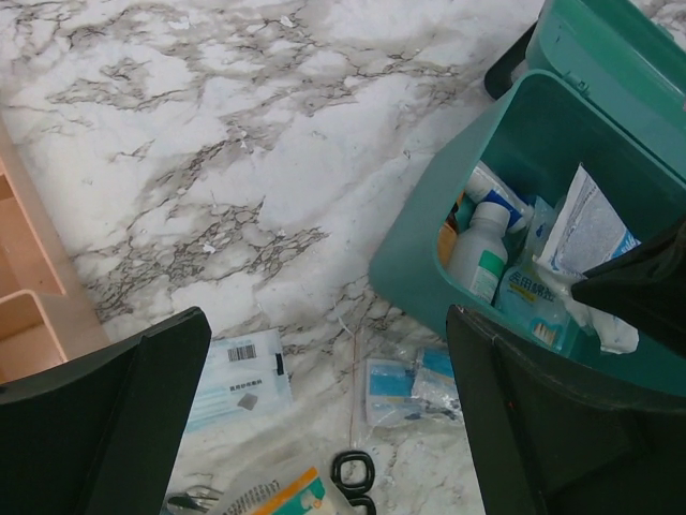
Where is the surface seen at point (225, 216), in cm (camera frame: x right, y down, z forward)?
(-9.1, -3.5, 31.6)

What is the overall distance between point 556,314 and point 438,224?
0.196 m

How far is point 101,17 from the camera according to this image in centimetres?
31.2

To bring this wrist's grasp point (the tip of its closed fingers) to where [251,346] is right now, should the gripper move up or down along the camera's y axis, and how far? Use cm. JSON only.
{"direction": "down", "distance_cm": 4.2}

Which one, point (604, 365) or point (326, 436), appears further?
point (604, 365)

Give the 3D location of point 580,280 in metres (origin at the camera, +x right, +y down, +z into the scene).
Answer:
(0.146, 0.011, 0.262)

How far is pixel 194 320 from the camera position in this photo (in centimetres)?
13.5

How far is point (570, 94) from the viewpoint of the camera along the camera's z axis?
0.264 meters

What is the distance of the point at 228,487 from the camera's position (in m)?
0.290

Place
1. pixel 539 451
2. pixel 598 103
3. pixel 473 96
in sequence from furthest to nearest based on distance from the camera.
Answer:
1. pixel 473 96
2. pixel 598 103
3. pixel 539 451

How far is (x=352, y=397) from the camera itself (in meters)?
0.322

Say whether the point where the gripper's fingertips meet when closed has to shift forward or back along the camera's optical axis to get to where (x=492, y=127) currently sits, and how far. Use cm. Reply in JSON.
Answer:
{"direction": "forward", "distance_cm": 9.2}

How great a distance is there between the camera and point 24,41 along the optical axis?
11.63 inches

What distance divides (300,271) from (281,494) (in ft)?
0.504

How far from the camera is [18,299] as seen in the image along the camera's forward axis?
7.93 inches

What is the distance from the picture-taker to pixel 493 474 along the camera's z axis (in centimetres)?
10.6

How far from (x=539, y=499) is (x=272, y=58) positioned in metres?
0.355

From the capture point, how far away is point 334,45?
363 mm

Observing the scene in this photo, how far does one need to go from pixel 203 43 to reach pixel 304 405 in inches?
11.52

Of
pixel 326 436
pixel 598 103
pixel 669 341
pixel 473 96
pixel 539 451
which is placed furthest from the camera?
pixel 473 96

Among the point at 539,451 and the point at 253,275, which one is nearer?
the point at 539,451

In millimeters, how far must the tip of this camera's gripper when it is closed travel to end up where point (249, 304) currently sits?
175

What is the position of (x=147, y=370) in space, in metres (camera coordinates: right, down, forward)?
(-0.049, 0.026, 0.103)

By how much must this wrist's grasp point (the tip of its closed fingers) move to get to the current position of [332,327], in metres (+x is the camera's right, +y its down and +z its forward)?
(-0.004, 0.031, 0.177)

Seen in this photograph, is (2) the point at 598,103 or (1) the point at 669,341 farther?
(2) the point at 598,103

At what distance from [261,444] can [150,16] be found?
1.097 ft

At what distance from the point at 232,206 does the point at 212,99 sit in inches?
3.44
